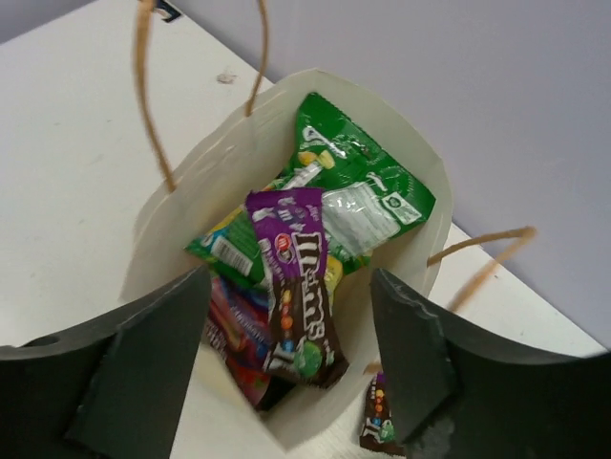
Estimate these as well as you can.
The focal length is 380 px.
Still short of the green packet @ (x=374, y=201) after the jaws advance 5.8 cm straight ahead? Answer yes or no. yes
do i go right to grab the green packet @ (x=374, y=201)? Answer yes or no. yes
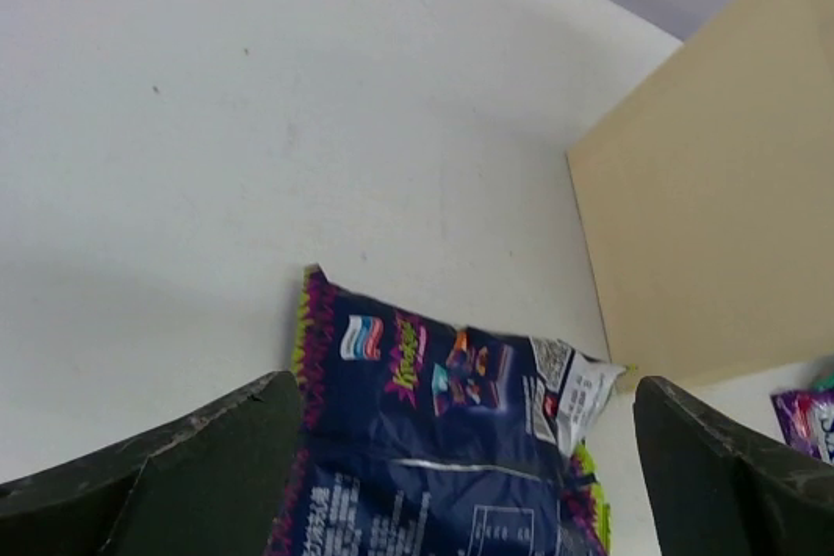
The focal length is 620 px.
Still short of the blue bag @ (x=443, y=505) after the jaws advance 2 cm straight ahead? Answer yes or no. yes
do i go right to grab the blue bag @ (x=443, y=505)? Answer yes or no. no
